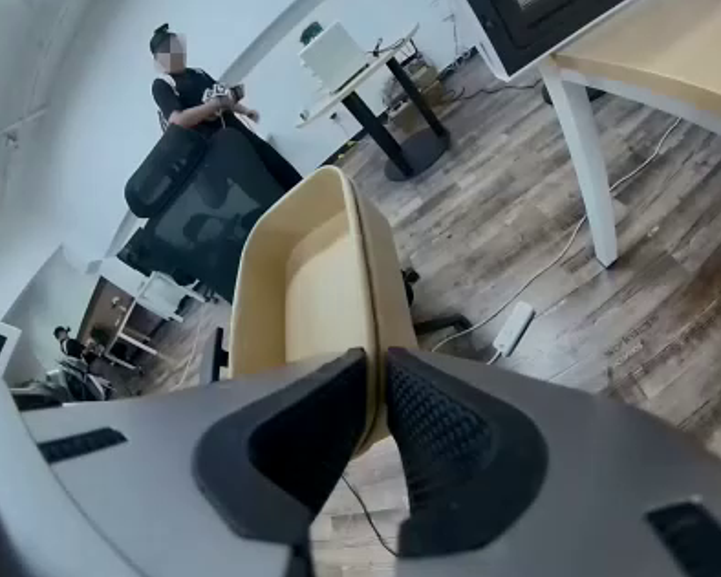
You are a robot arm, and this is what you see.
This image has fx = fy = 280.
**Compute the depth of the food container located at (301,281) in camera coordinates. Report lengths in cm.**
21.7 cm

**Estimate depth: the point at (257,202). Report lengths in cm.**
85.8 cm

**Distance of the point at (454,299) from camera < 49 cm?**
no

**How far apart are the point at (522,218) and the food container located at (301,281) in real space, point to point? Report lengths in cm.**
112.1 cm

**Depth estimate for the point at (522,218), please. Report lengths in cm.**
102.9 cm

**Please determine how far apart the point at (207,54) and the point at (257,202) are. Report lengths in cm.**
250.6 cm

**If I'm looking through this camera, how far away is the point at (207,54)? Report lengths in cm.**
191.0 cm

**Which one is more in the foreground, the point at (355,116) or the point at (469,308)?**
the point at (469,308)

